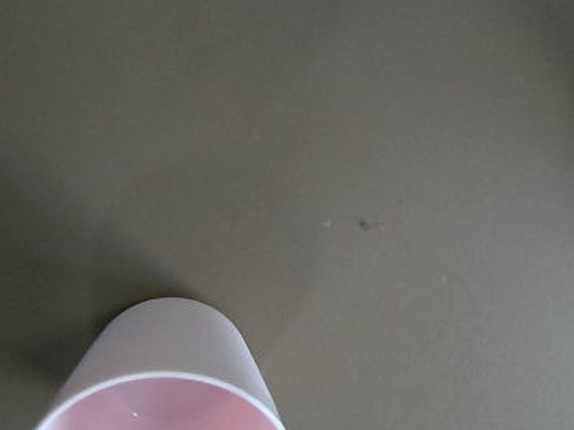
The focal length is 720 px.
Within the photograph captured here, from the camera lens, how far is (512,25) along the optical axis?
260 mm

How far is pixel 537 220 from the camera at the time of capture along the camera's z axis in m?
0.282

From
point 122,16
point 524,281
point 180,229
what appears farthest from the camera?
point 524,281

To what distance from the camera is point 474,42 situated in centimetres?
26.1

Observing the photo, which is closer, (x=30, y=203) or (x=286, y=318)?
(x=30, y=203)

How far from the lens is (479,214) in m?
0.278

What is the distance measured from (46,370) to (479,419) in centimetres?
17.8

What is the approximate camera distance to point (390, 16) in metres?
0.255

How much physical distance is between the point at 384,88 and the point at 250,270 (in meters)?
0.084

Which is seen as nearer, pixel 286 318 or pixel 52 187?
pixel 52 187

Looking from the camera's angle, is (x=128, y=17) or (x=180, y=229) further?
(x=180, y=229)

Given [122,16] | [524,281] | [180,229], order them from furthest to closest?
1. [524,281]
2. [180,229]
3. [122,16]

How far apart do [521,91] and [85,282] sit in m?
0.176

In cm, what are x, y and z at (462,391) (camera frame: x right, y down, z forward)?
(7.5, 7.6, 29.9)

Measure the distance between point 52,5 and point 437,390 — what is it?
20.4 cm

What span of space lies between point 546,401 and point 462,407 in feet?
0.129

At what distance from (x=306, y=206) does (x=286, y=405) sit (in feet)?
0.276

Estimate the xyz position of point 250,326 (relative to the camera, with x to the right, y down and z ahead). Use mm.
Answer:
(-14, 43, 281)

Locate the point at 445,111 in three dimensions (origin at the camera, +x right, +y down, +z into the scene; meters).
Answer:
(0.059, -0.039, 0.266)

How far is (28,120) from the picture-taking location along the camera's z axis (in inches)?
9.97

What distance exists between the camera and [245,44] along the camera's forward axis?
0.831 feet

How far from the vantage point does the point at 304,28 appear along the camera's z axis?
9.99 inches

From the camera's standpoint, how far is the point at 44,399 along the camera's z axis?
28.0 cm
